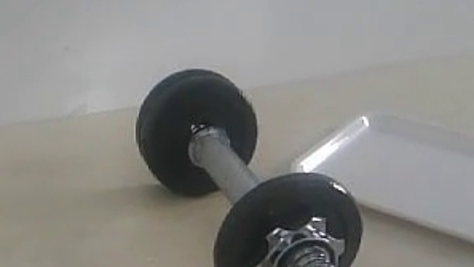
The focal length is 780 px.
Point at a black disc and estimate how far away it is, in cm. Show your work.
Pixel: (187, 99)
Edges: (150, 168), (240, 91)
Size in the image = sqrt((240 - 150)^2 + (168 - 91)^2) = 118 px
Real size: about 7.7 cm
Distance from the camera = focal length * real size / size in the image = 780 * 7.7 / 118 = 50.9 cm
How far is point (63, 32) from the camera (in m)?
0.62
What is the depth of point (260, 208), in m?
0.39
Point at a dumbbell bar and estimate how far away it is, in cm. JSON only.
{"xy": [286, 247], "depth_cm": 38.7}
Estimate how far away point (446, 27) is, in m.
0.83
